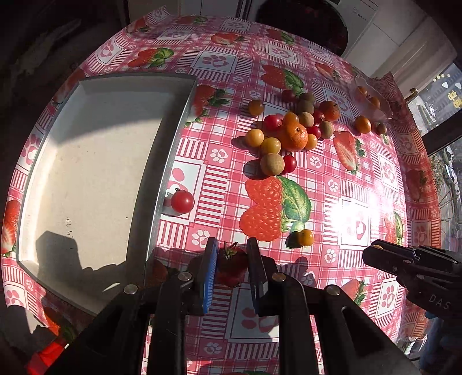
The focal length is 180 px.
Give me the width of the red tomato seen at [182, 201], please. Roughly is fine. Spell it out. two centimetres
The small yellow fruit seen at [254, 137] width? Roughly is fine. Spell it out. two centimetres
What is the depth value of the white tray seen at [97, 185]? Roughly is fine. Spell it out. seventeen centimetres
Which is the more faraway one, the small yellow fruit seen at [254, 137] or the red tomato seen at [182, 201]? the small yellow fruit
